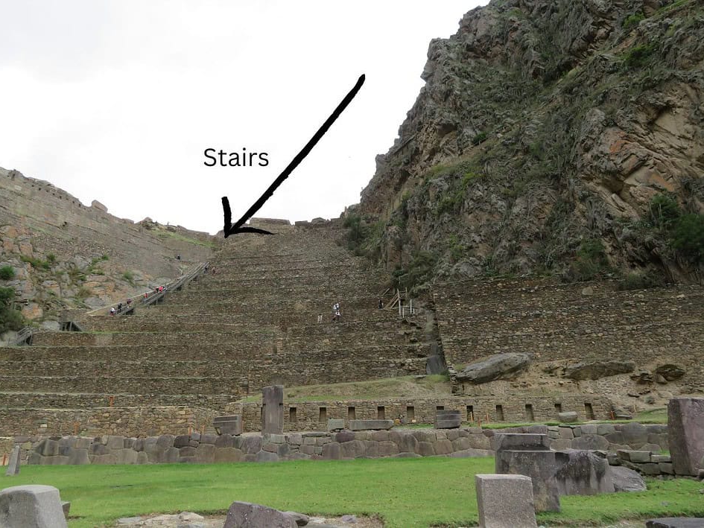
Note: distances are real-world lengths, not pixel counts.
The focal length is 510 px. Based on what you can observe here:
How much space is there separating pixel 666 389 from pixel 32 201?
5107 cm

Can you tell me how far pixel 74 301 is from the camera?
38.4m

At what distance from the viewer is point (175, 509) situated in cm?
792

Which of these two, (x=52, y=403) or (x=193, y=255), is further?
(x=193, y=255)

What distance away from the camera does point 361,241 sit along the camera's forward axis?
50.1 metres

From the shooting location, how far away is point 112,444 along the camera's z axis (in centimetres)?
1558

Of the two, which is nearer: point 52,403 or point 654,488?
point 654,488

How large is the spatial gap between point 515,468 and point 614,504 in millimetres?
1330

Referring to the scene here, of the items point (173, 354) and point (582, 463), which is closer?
point (582, 463)

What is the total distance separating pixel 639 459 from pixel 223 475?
28.7ft

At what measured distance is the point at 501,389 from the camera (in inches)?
763

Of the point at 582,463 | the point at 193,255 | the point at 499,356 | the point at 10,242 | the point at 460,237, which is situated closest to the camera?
the point at 582,463

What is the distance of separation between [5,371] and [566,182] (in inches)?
1207

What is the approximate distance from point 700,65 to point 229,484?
2686 cm

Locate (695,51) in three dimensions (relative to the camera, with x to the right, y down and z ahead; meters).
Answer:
(16.20, -10.02, 24.38)

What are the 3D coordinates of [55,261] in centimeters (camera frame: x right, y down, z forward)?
(-2442, -18, 4154)

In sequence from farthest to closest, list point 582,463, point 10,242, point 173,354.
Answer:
1. point 10,242
2. point 173,354
3. point 582,463

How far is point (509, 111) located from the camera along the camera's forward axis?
3987 centimetres

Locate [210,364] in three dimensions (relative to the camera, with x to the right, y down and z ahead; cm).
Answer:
(-684, 486, 2451)

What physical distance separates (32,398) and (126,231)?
36.3 metres

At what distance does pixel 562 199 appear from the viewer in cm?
2849

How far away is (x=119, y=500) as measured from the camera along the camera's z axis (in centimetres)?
895

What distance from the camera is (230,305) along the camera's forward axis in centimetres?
3497
